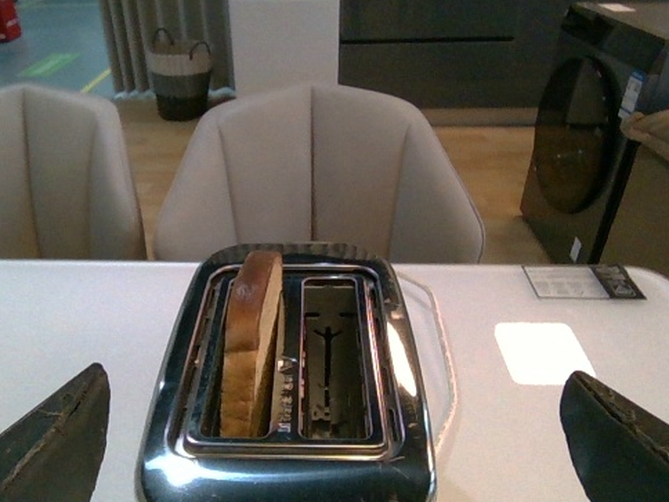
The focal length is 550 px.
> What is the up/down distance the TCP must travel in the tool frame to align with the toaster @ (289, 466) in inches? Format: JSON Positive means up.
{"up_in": -6.0}
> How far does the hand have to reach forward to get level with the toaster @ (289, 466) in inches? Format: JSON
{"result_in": 4.2}
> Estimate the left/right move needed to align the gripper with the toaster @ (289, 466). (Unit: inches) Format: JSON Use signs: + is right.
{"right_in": -0.3}
